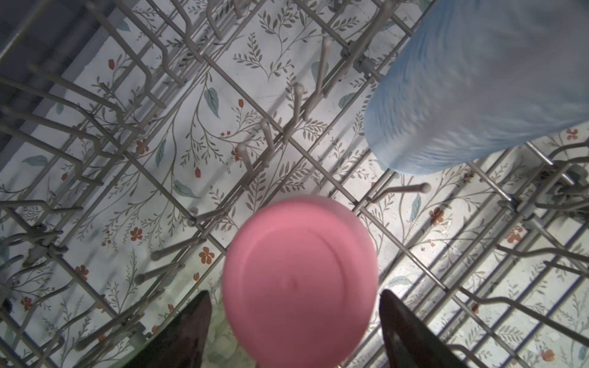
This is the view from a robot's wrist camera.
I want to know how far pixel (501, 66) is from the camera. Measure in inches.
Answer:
2.5 inches
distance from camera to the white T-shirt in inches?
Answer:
No white T-shirt visible
